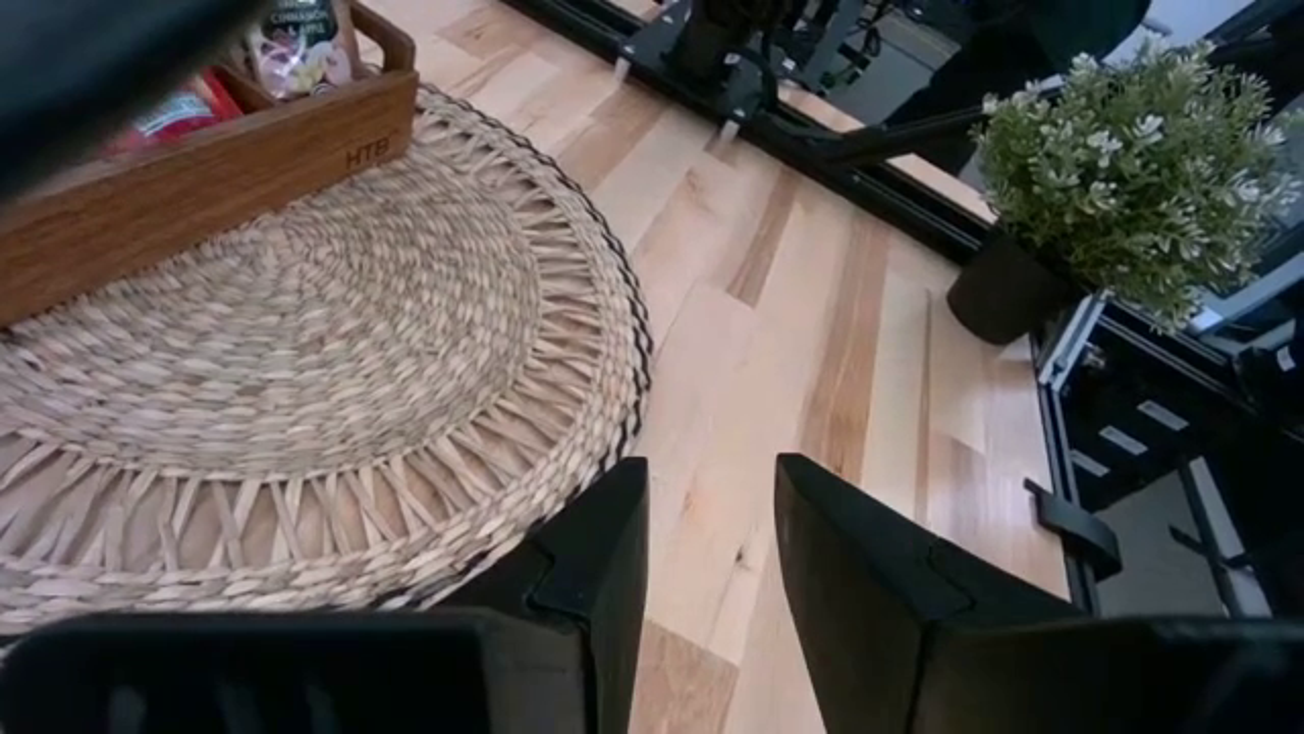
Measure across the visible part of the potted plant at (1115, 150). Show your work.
Real span: about 14.8 cm
Opposite edges: (1108, 67), (1128, 301)
Span in pixels = sqrt((1128 - 1108)^2 + (301 - 67)^2) = 235 px
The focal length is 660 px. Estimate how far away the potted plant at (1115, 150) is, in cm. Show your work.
Depth = focal length * real span / span in pixels = 660 * 14.8 / 235 = 41.6 cm
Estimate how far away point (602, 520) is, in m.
0.080
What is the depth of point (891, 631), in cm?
6.6
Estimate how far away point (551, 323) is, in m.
0.346
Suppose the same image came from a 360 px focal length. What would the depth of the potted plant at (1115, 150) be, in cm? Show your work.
Depth = focal length * real span / span in pixels = 360 * 14.8 / 235 = 22.7 cm
